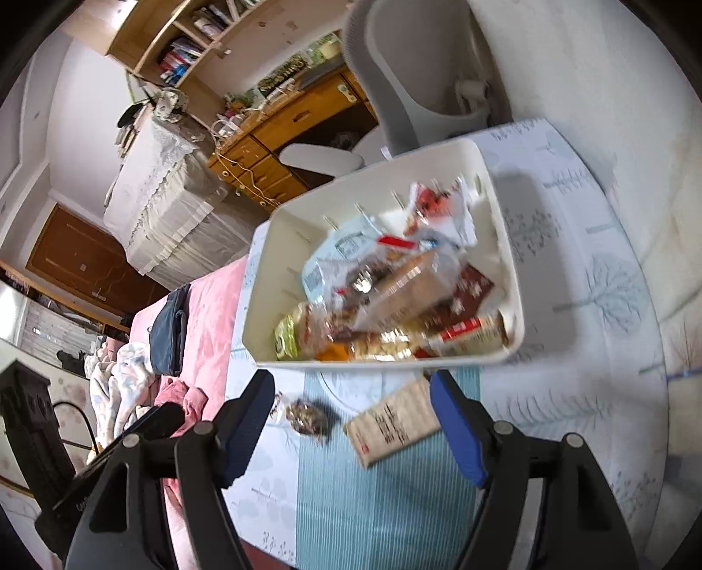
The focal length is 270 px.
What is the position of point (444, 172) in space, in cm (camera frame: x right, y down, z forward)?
(12.1, -14.9, 31.6)

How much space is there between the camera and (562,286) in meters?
0.226

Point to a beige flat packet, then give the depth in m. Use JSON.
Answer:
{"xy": [393, 424], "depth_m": 0.247}

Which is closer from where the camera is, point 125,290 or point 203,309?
point 203,309

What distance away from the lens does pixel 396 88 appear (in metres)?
0.332

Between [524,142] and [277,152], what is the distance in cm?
110.6

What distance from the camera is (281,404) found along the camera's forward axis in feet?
1.208

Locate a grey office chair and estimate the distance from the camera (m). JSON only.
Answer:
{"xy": [413, 74], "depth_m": 0.340}

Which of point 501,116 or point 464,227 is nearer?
point 464,227

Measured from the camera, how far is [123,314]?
223.7 cm

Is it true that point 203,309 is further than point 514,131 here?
Yes

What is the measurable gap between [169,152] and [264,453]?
60.24 inches

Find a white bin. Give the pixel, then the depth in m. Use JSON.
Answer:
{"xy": [281, 246], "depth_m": 0.415}

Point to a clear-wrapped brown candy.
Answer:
(307, 417)

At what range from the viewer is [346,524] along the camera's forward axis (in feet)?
0.776

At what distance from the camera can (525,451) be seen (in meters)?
0.058

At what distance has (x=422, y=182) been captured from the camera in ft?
1.110

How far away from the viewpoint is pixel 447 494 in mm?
204

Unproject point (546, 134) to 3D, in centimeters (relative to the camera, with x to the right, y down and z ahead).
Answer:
(31.0, -24.9, 29.6)

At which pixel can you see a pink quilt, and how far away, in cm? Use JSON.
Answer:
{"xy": [206, 307], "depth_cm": 87.3}

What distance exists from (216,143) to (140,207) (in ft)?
2.522

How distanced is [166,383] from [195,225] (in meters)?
1.005
